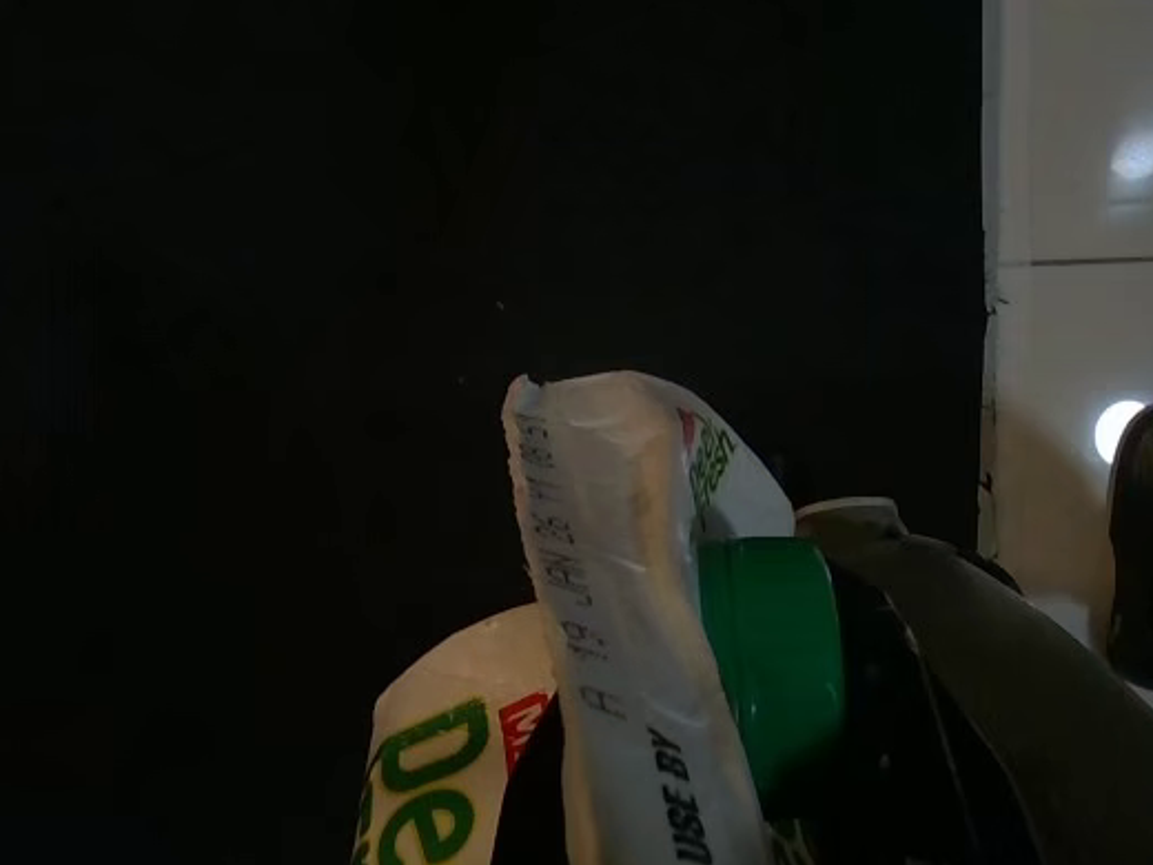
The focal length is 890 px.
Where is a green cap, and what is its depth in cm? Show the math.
Pixel: (770, 650)
Edges: (758, 537), (798, 798)
Apparent span = sqrt((798 - 758)^2 + (798 - 537)^2) = 264 px
Physical span ≈ 2.5 cm
Distance from the camera = focal length * physical span / apparent span = 890 * 2.5 / 264 = 8.4 cm
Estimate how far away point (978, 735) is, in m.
0.07
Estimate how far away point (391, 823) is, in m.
0.13
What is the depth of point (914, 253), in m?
0.58
